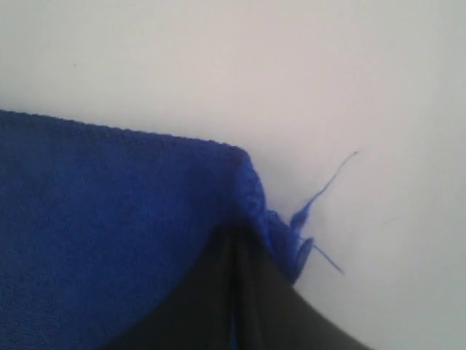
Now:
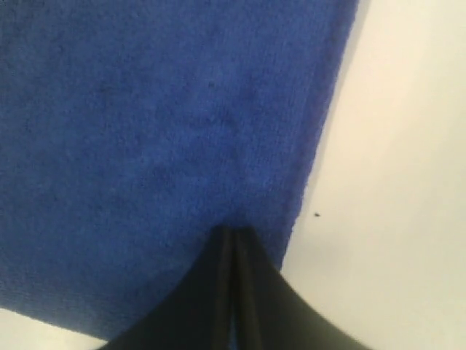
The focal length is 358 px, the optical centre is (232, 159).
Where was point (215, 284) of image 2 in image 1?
on the gripper
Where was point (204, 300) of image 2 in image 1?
on the gripper
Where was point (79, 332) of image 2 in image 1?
out of view
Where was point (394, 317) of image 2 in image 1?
out of view
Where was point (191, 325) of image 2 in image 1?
on the gripper
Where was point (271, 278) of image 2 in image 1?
on the gripper
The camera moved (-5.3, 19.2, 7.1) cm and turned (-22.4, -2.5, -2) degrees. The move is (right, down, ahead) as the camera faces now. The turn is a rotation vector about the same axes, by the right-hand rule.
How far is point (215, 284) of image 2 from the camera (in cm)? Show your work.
In image 1: it moves with the camera, so can't triangulate
Depth by eye ≈ 8.2 cm
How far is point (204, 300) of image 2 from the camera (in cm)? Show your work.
In image 1: it moves with the camera, so can't triangulate
Depth by eye ≈ 7.5 cm
